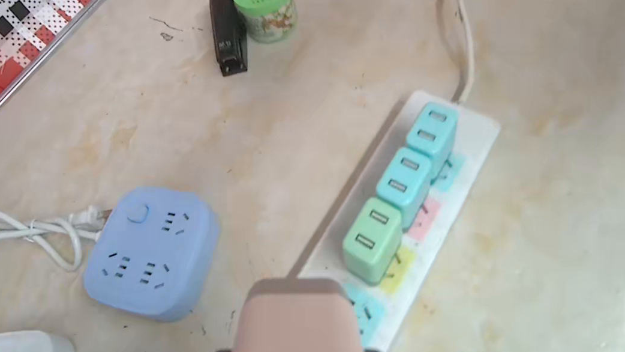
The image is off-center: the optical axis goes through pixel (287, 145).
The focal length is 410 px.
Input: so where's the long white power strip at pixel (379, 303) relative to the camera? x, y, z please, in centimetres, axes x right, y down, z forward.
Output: (5.6, 10.2, 28.1)
